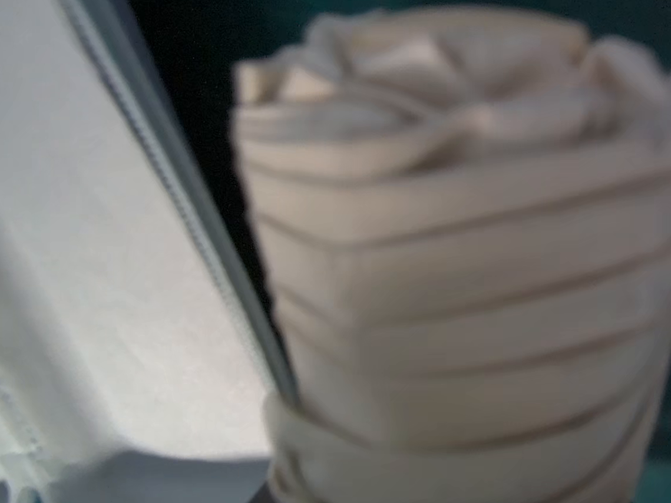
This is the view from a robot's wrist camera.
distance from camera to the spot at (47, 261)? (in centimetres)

10.9

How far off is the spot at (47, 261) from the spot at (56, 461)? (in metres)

0.070

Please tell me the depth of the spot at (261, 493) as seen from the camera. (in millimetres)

82

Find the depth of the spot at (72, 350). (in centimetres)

12.5

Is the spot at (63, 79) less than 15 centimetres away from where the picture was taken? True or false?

true

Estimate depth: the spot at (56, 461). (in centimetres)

14.4

